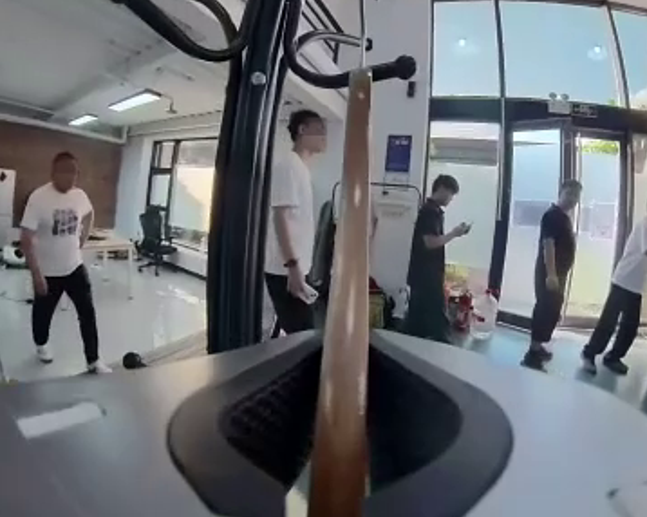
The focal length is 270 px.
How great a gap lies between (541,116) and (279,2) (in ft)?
11.63

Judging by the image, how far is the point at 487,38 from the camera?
2.34 meters

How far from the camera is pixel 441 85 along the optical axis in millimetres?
2723

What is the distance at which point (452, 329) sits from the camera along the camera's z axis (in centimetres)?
278.9

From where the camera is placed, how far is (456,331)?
9.058 ft

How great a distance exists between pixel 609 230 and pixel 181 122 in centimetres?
656.1

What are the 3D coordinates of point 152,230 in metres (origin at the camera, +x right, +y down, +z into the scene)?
(-3.083, -0.394, 4.617)

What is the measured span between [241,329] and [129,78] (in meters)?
3.39

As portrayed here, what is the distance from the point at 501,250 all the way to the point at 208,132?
4.58m

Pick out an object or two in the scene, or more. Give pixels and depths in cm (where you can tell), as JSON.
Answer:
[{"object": "wooden bar", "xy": [342, 322]}, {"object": "rack", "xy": [253, 123], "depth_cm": 21.8}]

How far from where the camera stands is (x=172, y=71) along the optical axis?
243.3cm

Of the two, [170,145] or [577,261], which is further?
[170,145]

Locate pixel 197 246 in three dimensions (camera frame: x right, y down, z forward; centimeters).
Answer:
(-214.8, -14.6, 458.3)

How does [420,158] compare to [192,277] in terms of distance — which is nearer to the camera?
[420,158]

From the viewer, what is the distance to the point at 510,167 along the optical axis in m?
2.58

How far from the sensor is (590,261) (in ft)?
7.77

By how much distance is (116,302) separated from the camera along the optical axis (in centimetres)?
304.7
